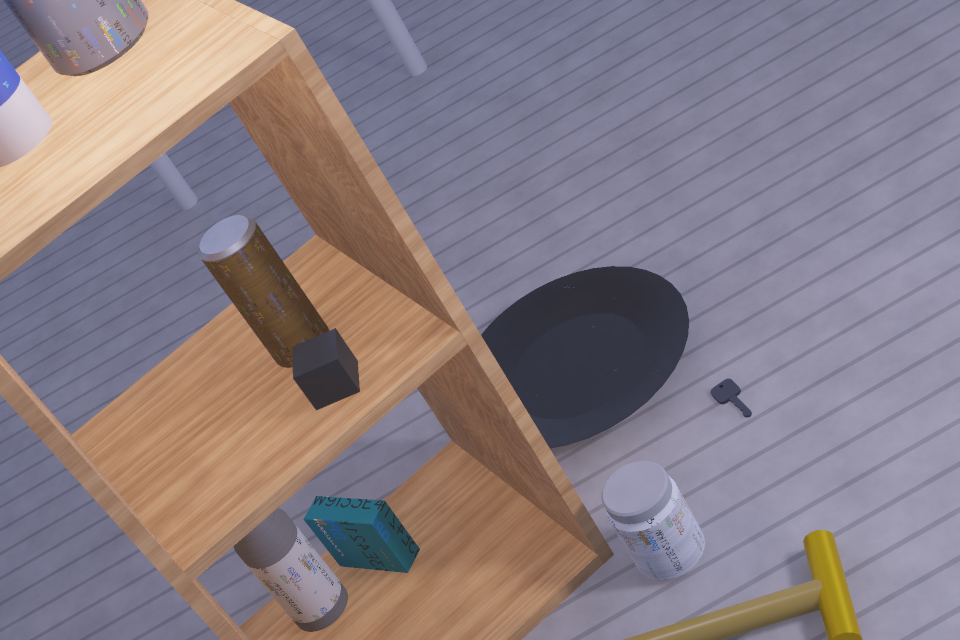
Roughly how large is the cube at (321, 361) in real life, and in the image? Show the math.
Physical span ≈ 5.5 cm
Edge pixels: (311, 338), (339, 400)
Span in pixels = sqrt((339 - 311)^2 + (400 - 338)^2) = 68 px
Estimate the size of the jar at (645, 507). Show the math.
Physical span ≈ 10.9 cm
Edge pixels: (622, 467), (683, 573)
Span in pixels = sqrt((683 - 622)^2 + (573 - 467)^2) = 122 px
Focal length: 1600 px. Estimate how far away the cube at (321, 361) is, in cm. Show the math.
Distance = focal length * physical span / span in pixels = 1600 * 5.5 / 68 = 129.4 cm
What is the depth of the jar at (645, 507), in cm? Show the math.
Distance = focal length * physical span / span in pixels = 1600 * 10.9 / 122 = 143.0 cm
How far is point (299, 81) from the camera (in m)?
1.14
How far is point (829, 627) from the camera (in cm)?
128.2
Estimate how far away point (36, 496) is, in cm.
193.4
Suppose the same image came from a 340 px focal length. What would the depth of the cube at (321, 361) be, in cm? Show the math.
Distance = focal length * physical span / span in pixels = 340 * 5.5 / 68 = 27.5 cm
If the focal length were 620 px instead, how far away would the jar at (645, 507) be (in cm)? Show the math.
Distance = focal length * physical span / span in pixels = 620 * 10.9 / 122 = 55.4 cm
